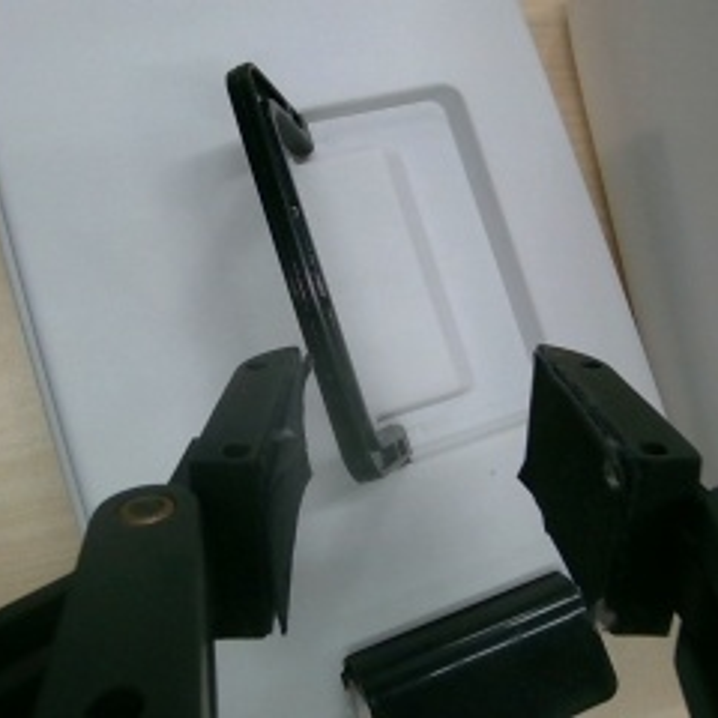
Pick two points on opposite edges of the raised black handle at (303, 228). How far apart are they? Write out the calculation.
Real size ≈ 10.3 cm
Opposite edges: (252, 67), (383, 475)
Size in pixels = √((383 - 252)² + (475 - 67)²) = 429 px
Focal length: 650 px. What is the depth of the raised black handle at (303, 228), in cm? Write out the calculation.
Distance = focal length · real size / size in pixels = 650 · 10.3 / 429 = 15.6 cm
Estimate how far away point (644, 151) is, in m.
0.211
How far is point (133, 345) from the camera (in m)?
0.179
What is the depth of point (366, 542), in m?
0.181
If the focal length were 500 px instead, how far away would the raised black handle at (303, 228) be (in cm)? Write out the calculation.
Distance = focal length · real size / size in pixels = 500 · 10.3 / 429 = 12.0 cm
